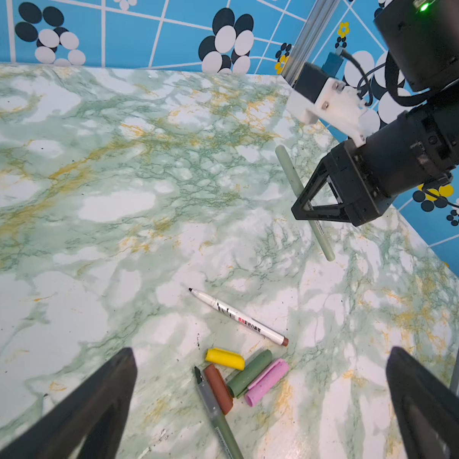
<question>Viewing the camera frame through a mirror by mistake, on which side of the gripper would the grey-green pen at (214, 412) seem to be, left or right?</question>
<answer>right</answer>
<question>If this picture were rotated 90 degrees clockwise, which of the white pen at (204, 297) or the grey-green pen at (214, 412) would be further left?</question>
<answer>the grey-green pen</answer>
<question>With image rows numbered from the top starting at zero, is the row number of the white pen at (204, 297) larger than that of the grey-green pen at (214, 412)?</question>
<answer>no</answer>
